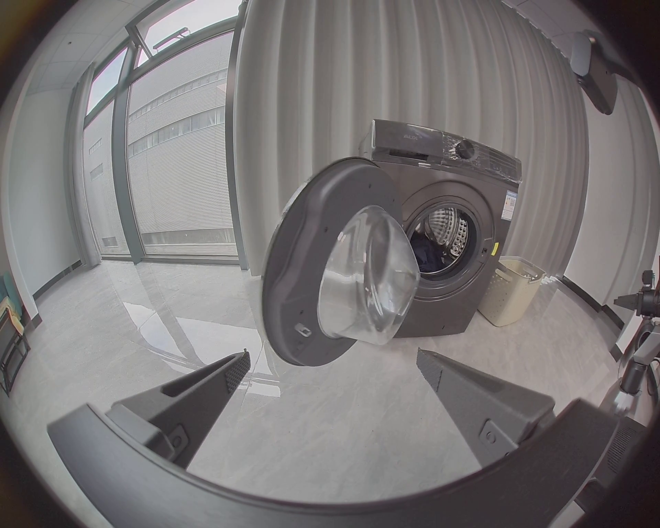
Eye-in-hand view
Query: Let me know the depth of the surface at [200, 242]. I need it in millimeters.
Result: 1407
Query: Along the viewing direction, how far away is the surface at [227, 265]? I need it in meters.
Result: 1.409
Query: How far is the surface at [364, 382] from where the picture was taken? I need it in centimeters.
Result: 58.6
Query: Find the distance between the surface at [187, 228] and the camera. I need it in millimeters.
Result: 1323
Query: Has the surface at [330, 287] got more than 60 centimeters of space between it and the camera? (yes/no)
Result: No.
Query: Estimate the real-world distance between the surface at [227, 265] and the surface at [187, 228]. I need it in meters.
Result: 0.524
